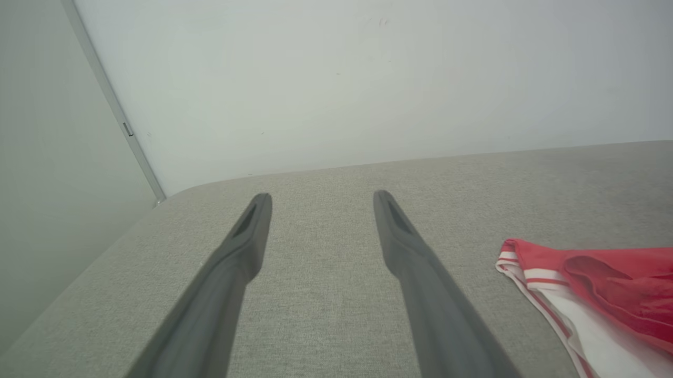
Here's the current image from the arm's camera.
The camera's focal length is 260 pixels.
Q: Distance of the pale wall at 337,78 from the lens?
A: 60.2 cm
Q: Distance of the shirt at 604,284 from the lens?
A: 17.9 cm
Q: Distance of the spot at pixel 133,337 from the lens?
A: 22.9 cm
